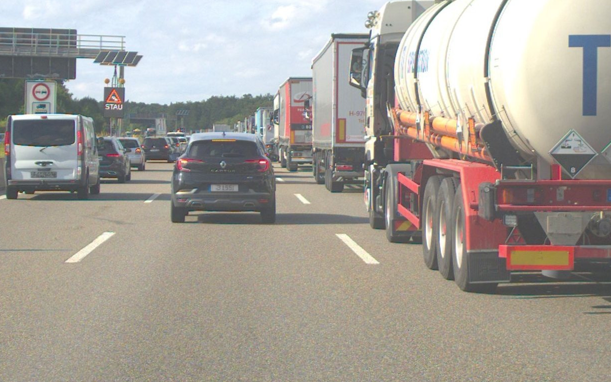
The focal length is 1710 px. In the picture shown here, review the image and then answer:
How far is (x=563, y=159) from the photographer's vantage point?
1488 centimetres

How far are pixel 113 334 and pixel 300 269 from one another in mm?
6297

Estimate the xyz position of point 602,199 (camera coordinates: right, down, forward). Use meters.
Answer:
(2.49, 0.07, 14.41)

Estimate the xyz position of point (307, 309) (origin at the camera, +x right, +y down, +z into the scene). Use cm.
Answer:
(2, 103, 1494)

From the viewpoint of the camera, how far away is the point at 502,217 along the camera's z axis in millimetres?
15423

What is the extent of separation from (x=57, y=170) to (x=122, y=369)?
27688 mm

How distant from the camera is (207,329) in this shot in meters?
13.2

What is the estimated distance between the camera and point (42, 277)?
59.0 feet

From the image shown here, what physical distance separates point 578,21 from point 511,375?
15.0 feet

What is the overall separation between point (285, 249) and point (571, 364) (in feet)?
36.4

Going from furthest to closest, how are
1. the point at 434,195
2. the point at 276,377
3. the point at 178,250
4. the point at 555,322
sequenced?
the point at 178,250, the point at 434,195, the point at 555,322, the point at 276,377

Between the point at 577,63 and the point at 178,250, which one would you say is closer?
the point at 577,63

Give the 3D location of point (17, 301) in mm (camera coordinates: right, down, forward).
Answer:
(-2607, 989, 15452)

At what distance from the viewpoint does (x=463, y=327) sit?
13650mm

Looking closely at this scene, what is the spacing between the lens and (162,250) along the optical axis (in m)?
22.3

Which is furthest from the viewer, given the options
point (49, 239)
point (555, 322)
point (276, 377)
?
point (49, 239)

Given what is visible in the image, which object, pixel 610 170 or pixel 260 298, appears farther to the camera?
pixel 260 298

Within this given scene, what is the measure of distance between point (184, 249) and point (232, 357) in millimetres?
10596

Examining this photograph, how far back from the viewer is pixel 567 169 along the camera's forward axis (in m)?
14.9

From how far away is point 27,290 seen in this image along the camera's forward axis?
54.6 feet

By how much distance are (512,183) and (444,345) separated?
3.89 metres

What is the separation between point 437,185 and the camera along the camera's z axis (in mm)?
22442

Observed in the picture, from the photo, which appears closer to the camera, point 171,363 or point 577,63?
point 171,363
